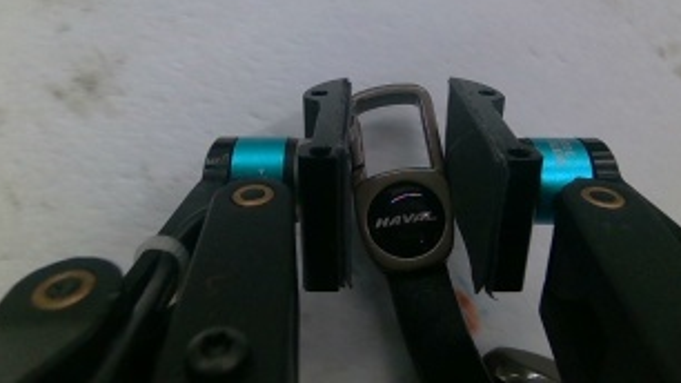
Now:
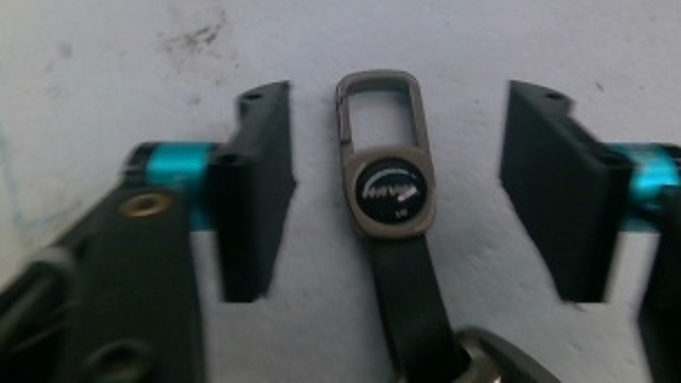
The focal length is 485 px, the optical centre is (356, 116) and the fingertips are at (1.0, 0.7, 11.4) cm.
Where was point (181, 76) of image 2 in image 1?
[48, 8]
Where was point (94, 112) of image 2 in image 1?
out of view
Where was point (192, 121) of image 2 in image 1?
[62, 46]
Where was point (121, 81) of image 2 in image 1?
out of view
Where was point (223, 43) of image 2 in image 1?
out of view
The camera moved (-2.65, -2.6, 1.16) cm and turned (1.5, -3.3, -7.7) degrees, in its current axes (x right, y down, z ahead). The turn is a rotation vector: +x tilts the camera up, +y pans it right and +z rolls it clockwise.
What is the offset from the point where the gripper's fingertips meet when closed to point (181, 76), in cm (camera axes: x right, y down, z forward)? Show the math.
In image 1: (48, 8)
Lens distortion: small
Corrected for the turn = (48, 8) rotated by (-1.5, 3.3, 7.7) degrees = (103, -12)
Parallax in y = -12 - 76 = -88 px
Pixels from centre = -12 - 116 = -128 px
Depth = (focal length * move down - pixels from centre * move ahead) / parallax = (485 * (-2.6) - (-128) * 1.16) / (-88) = (-1261 - (-148.48)) / (-88) = -1112.52 / (-88) = 12.6 cm
Right of the camera = (x - centre x) * depth / focal length = (181 - 356) * 12.6 / 485 = -4.5 cm
Down from the camera = (y - centre y) * depth / focal length = (76 - 116) * 12.6 / 485 = -1.0 cm
Offset = (right, down, depth) - fingertips = (-4.5, -1.0, 12.6) - (1.0, 0.7, 11.4) = (-5.5, -1.7, 1.2) cm
Is that point where the fingertips would close? no
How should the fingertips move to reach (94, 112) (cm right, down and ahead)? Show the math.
In image 1: out of view, so can't triangulate
Estimated depth ≈ 11.9 cm
Right of the camera = (x - centre x) * depth / focal length = (94 - 356) * 11.9 / 485 = -6.4 cm
Down from the camera = (y - centre y) * depth / focal length = (112 - 116) * 11.9 / 485 = -0.1 cm
Offset = (right, down, depth) - fingertips = (-6.4, -0.1, 11.9) - (1.0, 0.7, 11.4) = (-7.4, -0.8, 0.5) cm
Is that point where the fingertips would close? no
